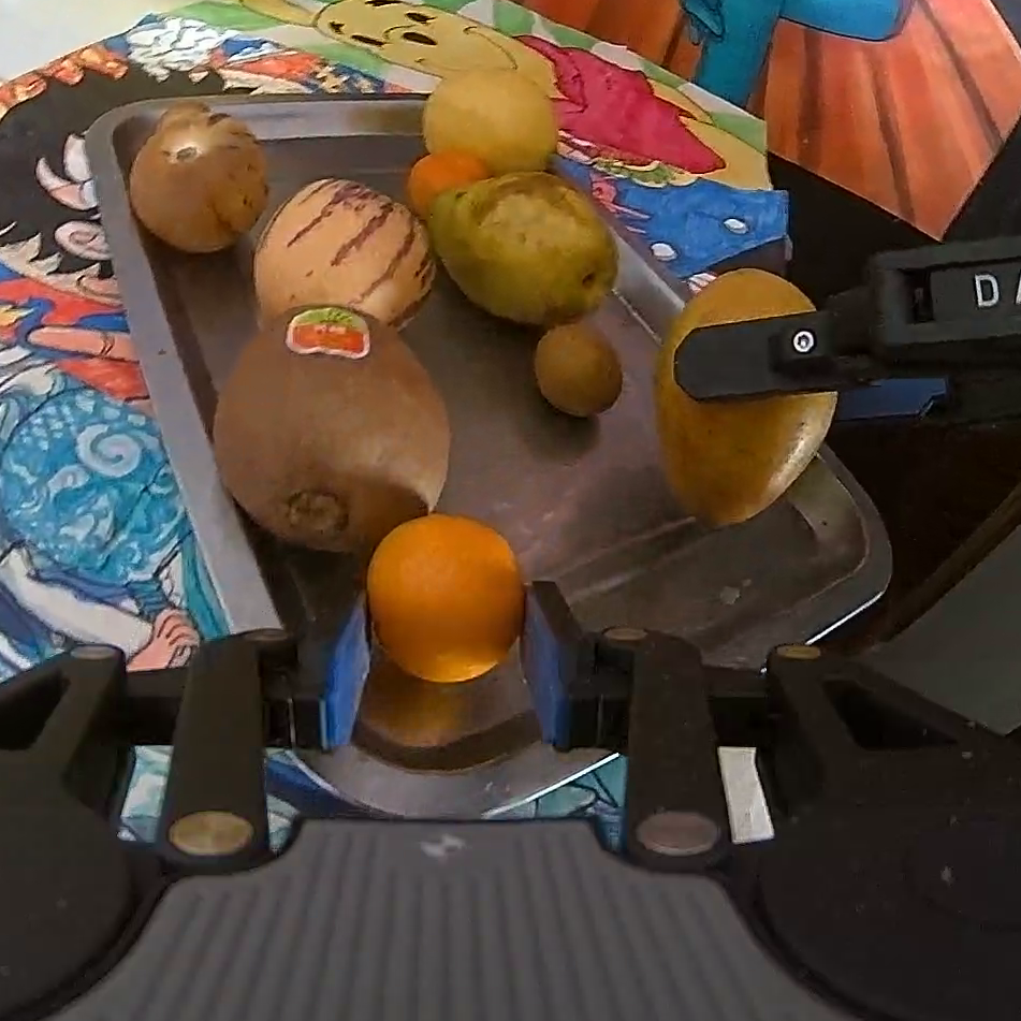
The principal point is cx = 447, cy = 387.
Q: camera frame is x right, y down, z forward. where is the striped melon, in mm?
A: (-27, -42, 214)
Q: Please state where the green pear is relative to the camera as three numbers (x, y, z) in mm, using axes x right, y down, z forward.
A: (27, -51, 244)
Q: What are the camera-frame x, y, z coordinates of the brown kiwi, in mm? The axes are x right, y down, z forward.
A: (-23, 7, 163)
